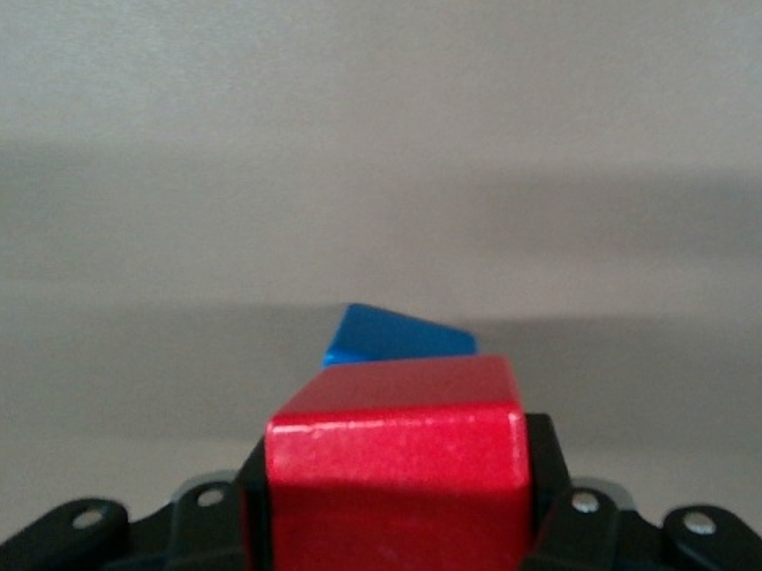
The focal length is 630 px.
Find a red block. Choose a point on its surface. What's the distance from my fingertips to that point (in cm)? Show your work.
Where the fingertips would meet: at (420, 445), depth: about 16.4 cm
Red block: at (398, 458), depth: about 12.1 cm
Forward = object depth - fingertip depth = 12.1 - 16.4 = -4.3 cm
Right of the fingertips: about -0.1 cm
Down from the fingertips: about -1.3 cm
Total distance = sqrt(forward^2 + right^2 + down^2) = sqrt((-4.3)^2 + (-0.1)^2 + (-1.3)^2) = 4.5 cm
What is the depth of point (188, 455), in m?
0.24
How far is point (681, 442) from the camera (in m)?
0.25
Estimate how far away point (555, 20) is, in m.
0.22
